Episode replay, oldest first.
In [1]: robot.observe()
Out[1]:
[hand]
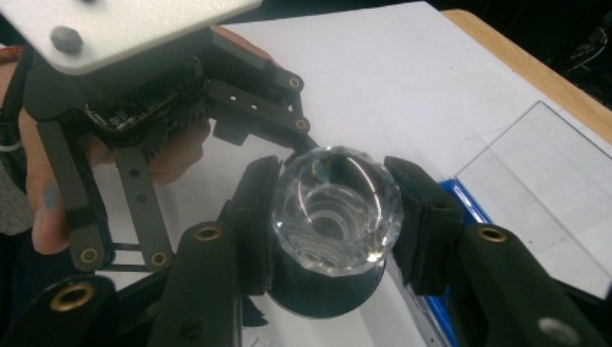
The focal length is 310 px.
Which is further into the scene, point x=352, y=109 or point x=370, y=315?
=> Point x=352, y=109
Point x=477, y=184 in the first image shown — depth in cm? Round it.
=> 29cm
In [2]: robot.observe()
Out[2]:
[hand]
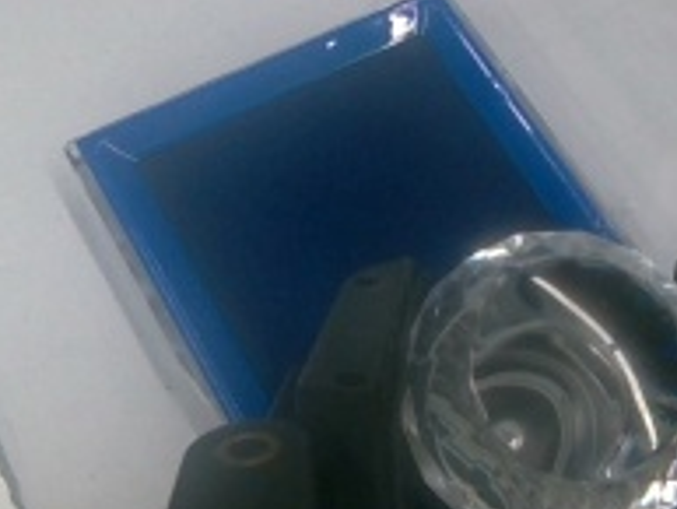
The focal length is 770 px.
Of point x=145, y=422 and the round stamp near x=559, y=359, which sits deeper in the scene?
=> Point x=145, y=422
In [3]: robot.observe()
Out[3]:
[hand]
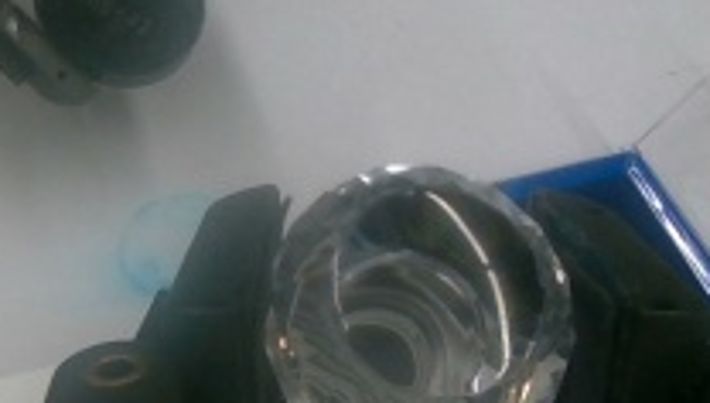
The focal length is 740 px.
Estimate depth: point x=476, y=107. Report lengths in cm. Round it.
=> 32cm
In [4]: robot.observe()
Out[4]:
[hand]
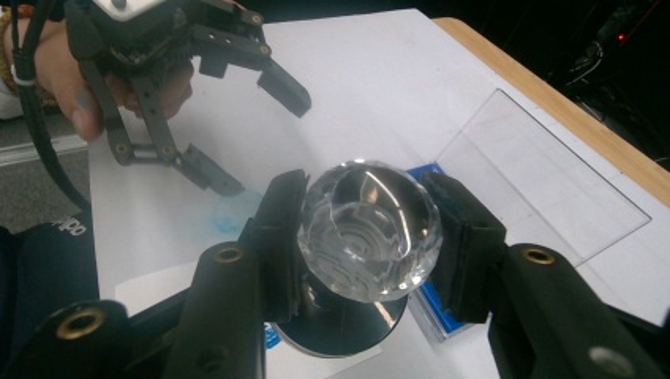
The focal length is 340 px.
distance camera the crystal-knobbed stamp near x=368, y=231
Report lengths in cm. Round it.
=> 8cm
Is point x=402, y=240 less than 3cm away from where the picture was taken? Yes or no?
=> No
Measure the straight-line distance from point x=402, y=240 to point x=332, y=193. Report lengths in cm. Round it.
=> 2cm
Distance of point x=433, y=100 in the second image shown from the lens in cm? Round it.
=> 16cm
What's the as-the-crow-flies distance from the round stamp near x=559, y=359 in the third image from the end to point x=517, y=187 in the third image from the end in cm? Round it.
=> 8cm
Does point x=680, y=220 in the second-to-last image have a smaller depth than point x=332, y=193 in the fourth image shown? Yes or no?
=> No
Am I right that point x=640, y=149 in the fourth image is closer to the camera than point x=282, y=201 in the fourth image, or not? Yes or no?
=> No
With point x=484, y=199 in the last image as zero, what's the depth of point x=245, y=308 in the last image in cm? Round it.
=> -26cm
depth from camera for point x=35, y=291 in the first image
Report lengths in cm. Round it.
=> 24cm
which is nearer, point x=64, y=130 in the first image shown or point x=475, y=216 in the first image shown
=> Point x=64, y=130 in the first image shown
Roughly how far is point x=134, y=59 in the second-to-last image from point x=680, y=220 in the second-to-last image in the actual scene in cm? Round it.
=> 21cm
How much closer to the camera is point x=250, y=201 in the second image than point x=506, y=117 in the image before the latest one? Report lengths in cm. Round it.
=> 16cm
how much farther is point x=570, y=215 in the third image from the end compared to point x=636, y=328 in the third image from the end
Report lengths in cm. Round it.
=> 7cm
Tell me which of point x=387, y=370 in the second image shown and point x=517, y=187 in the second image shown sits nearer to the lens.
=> Point x=387, y=370 in the second image shown
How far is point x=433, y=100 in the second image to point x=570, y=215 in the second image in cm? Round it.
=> 4cm
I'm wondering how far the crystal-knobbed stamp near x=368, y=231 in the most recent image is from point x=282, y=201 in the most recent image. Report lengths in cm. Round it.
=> 2cm
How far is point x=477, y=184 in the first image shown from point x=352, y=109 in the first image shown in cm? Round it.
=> 14cm
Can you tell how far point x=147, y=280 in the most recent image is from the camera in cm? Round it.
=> 23cm
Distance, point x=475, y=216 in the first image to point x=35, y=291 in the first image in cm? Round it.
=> 35cm
